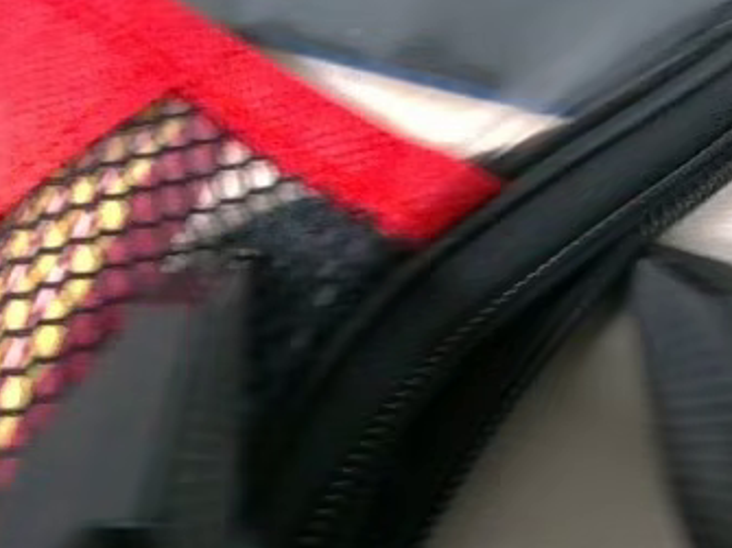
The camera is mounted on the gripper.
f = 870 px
Q: Calculate the distance from point (1, 62) to point (414, 400). I need it in centimetres.
A: 7.4 centimetres
Q: Give an estimate of the distance between point (728, 145) and point (597, 123). I need it in centimetres.
A: 1.4 centimetres
Q: At what distance from the camera does point (1, 62) appear (centimetres)?
A: 11.5 centimetres
Q: Is distance camera to point (728, 145) smaller than 19 centimetres?
A: yes
Q: Is point (92, 398) nearer the camera than point (293, 267) is?
A: yes
Q: What's the depth to point (597, 123) (centimetres)?
A: 9.1 centimetres
